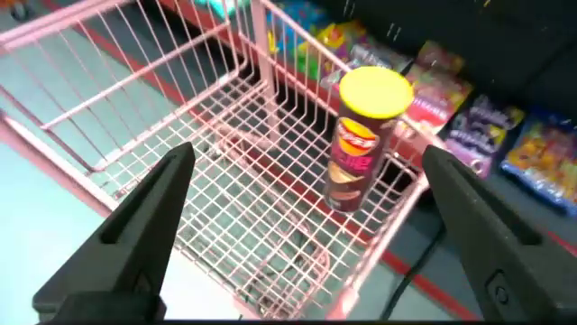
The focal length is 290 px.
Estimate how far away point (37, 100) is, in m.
1.320
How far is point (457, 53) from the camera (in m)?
0.738
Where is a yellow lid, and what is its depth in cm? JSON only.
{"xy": [375, 90], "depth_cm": 29.6}
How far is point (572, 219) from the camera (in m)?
0.598
